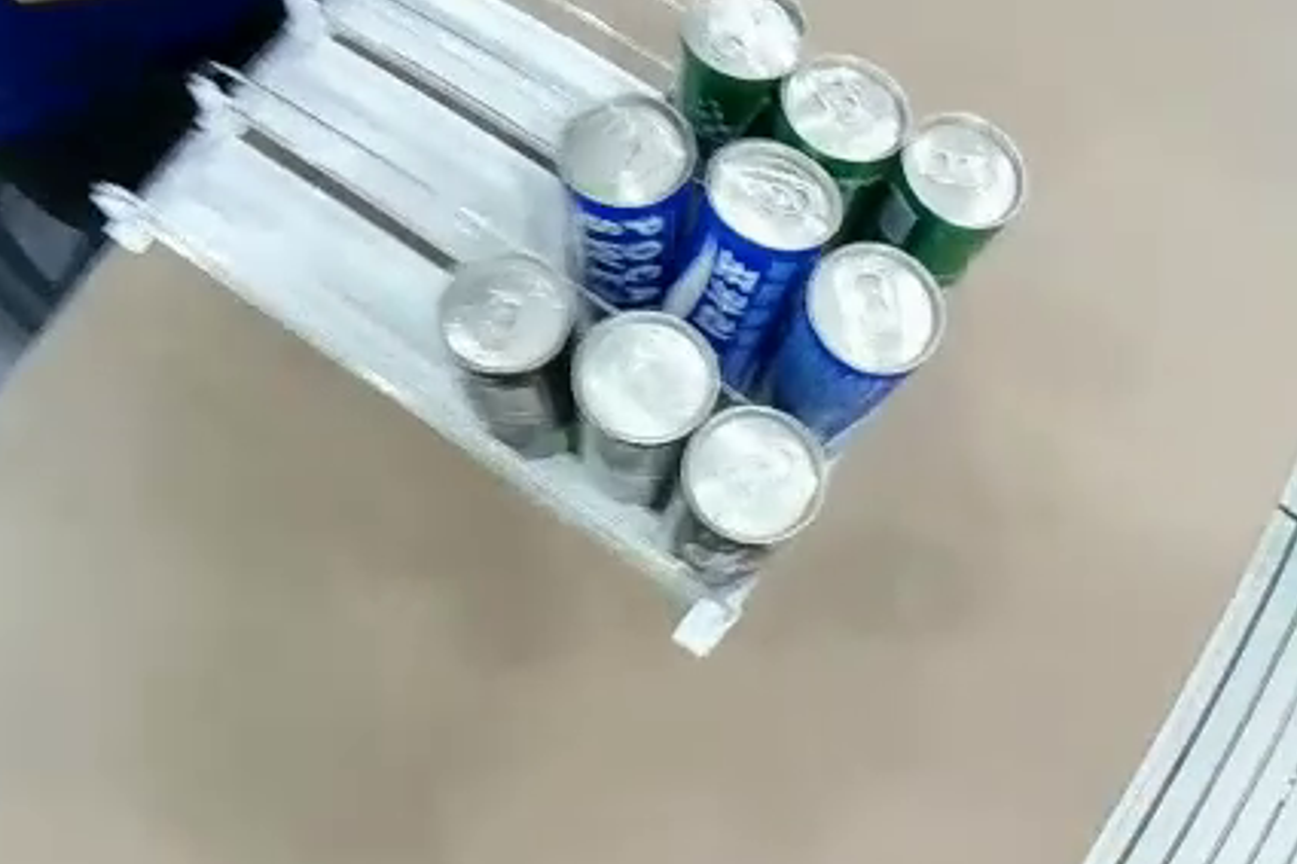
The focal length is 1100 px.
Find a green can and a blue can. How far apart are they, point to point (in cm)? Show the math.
Green can: at (743, 32), depth: about 40.5 cm
Blue can: at (770, 209), depth: about 39.1 cm
Offset across the image: about 8.4 cm
Depth offset = 40.5 - 39.1 = 1.4 cm
Distance = sqrt(offset across the image^2 + depth offset^2) = sqrt(8.4^2 + 1.4^2) = 8.5 cm
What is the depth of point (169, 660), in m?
0.50
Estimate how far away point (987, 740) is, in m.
0.52
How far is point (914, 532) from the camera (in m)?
0.53
